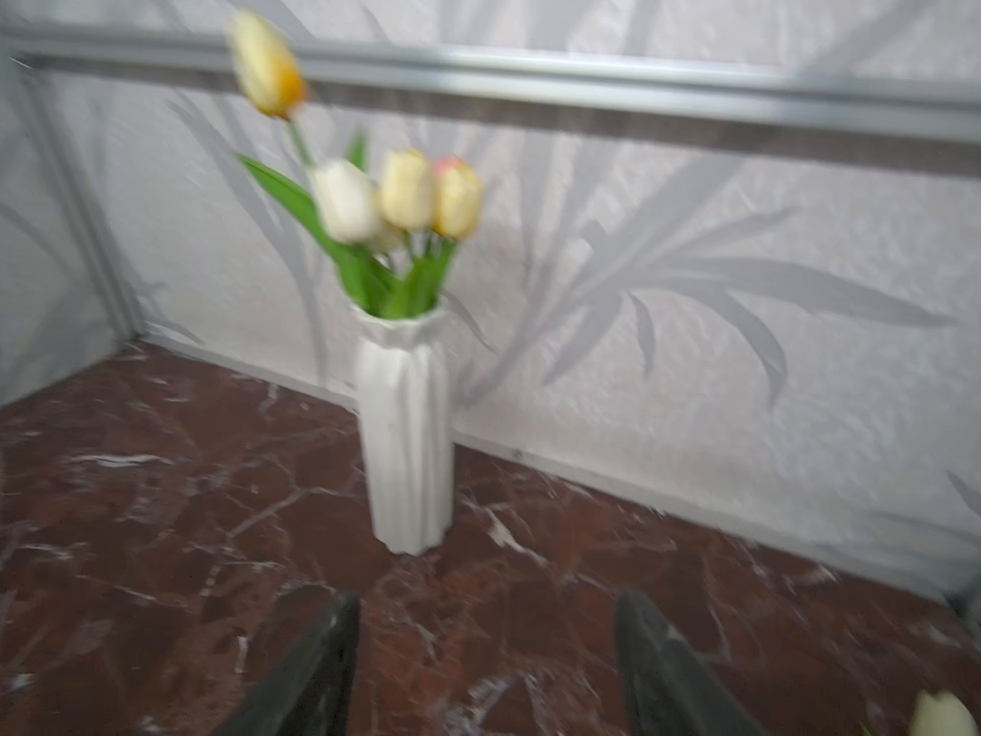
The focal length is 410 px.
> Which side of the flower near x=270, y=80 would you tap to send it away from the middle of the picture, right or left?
right
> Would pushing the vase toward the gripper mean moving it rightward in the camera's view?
yes
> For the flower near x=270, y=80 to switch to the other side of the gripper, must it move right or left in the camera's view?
right
